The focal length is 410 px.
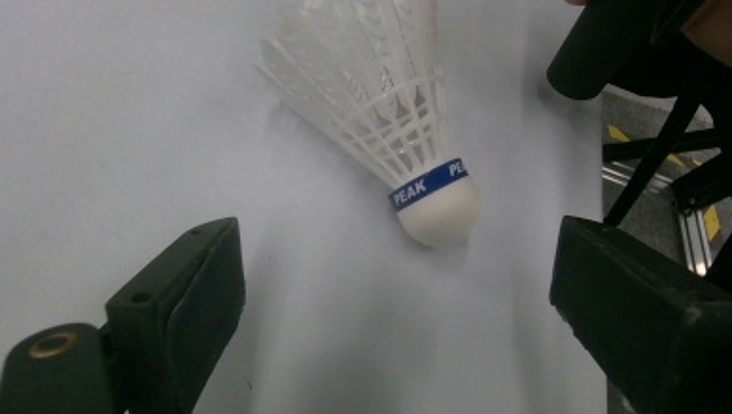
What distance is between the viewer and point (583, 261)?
0.085 m

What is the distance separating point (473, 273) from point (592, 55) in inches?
4.18

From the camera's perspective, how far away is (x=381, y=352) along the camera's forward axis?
0.384 ft

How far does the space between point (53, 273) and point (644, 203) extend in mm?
1283

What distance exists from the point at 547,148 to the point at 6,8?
0.212 metres

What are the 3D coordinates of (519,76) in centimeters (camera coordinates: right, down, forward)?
(7.1, -6.1, 19.4)

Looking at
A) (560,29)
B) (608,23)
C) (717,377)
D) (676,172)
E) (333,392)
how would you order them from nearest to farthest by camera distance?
(717,377) < (333,392) < (608,23) < (560,29) < (676,172)

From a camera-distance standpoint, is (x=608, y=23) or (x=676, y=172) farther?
(x=676, y=172)

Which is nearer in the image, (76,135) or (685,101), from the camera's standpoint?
(76,135)

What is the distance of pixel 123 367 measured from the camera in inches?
2.33

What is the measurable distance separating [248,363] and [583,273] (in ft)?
0.276

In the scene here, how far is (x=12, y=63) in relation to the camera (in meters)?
0.135

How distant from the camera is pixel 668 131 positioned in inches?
9.53

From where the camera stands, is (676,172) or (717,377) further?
(676,172)

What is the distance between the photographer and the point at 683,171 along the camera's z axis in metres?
1.130

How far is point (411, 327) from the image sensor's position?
0.403 feet

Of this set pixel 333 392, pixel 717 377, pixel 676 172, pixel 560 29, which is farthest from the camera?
pixel 676 172

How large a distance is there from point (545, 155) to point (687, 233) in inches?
45.11

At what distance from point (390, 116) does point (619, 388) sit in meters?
0.083

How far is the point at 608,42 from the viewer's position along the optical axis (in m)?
0.162

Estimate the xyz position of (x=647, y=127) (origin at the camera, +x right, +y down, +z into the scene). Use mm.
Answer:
(853, -240, 1254)

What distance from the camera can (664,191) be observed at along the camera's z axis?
113.1 cm

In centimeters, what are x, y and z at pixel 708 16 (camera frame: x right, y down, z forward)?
(13.0, -7.3, 15.9)
